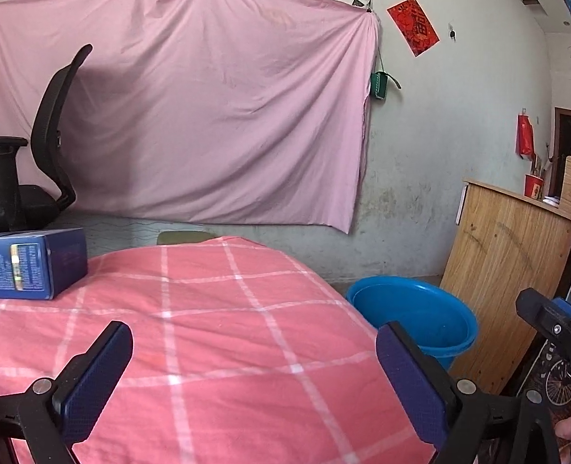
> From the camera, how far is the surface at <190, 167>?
104.7 centimeters from the camera.
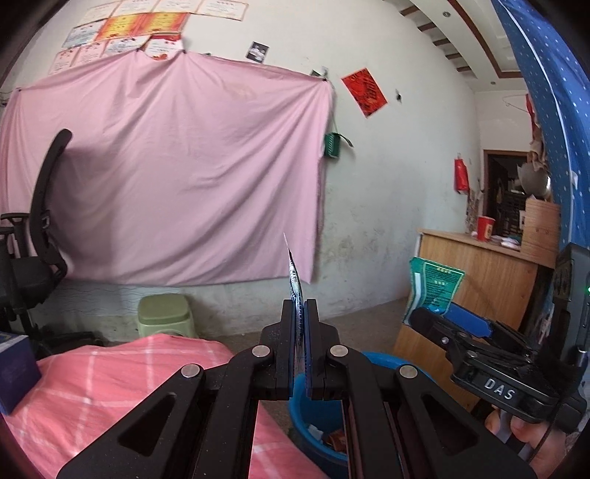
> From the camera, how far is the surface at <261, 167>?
95.5 centimeters from the camera.
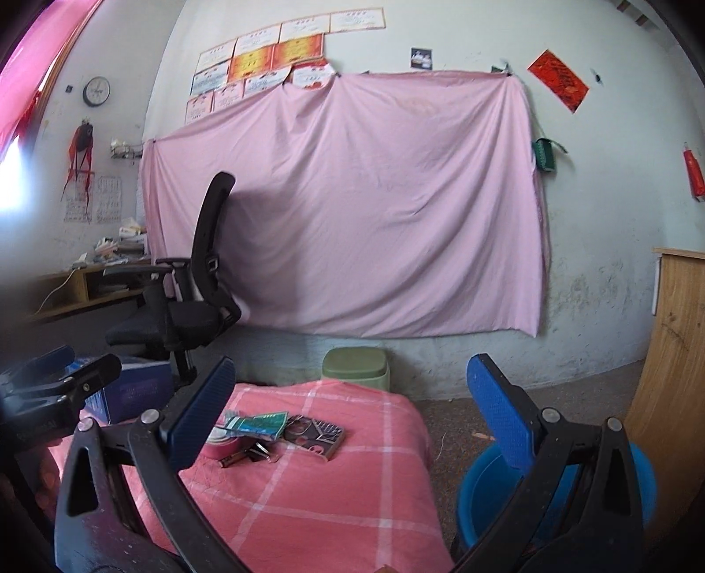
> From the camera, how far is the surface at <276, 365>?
116.1 centimeters from the camera.
